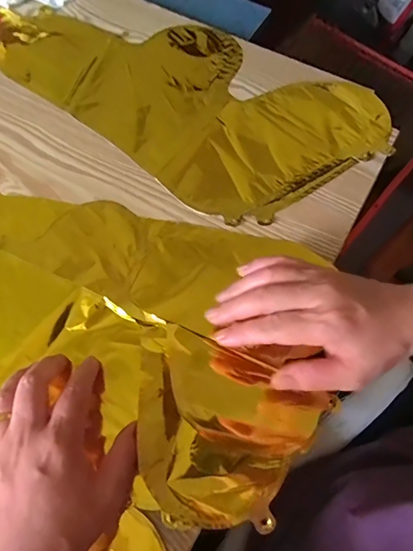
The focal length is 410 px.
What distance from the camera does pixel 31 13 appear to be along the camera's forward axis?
0.512 m

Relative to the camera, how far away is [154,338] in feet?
1.079

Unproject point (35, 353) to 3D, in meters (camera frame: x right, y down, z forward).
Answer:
(-0.136, 0.062, 0.326)

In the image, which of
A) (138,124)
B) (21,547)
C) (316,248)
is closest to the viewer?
(21,547)

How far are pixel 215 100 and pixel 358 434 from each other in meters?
0.386

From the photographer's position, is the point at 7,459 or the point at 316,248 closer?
the point at 7,459

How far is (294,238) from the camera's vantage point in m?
0.381

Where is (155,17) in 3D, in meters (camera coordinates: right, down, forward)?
(-0.061, -0.310, 0.511)

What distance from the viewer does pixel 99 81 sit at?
460 mm

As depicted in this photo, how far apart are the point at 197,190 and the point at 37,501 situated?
0.934ft

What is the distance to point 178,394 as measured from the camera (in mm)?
295

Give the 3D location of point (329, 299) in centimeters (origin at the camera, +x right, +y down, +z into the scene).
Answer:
(8.2, 1.6, 27.5)

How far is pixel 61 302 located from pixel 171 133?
210 millimetres

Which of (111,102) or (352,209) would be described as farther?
(111,102)

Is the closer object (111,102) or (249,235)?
(249,235)

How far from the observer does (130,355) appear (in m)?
0.330

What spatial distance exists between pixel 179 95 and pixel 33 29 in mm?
206

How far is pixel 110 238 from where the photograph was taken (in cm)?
37.7

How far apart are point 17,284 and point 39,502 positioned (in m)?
0.183

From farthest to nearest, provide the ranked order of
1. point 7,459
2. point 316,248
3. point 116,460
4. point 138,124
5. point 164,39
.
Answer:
point 164,39
point 138,124
point 316,248
point 116,460
point 7,459

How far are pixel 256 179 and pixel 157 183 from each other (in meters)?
0.095

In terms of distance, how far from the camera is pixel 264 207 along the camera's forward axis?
1.293 feet

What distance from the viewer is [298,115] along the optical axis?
17.35 inches
